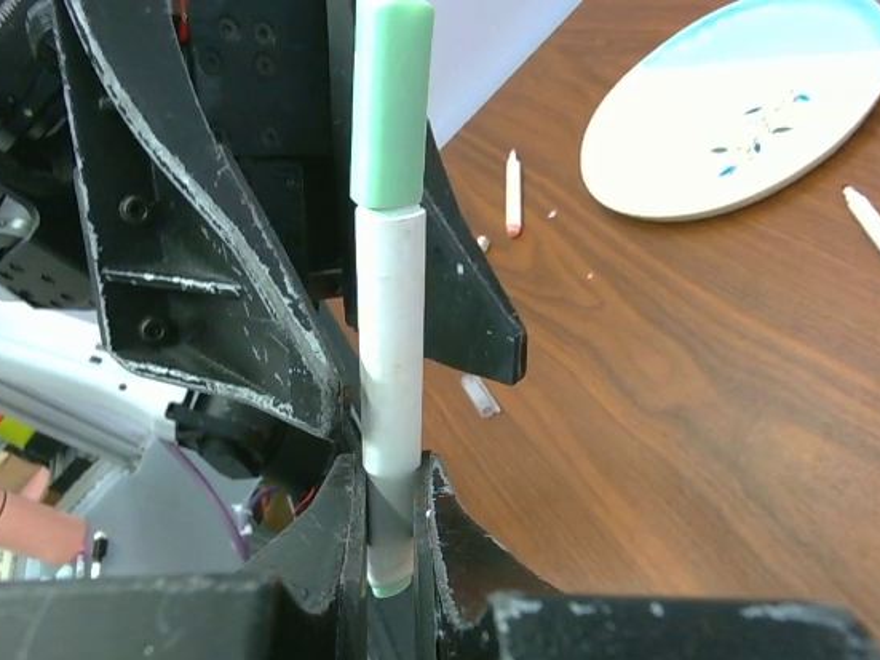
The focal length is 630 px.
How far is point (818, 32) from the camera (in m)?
0.43
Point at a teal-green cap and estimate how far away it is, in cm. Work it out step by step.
Location: (393, 27)
Edge pixels: (353, 102), (427, 105)
Apparent span = √((427 - 353)² + (105 - 102)²) = 74 px
Physical span ≈ 1.1 cm
Distance = focal length × physical span / apparent span = 630 × 1.1 / 74 = 9.4 cm
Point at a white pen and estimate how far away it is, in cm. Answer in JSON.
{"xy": [858, 206], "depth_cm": 35.8}
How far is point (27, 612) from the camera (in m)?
0.03
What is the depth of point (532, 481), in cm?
42.1
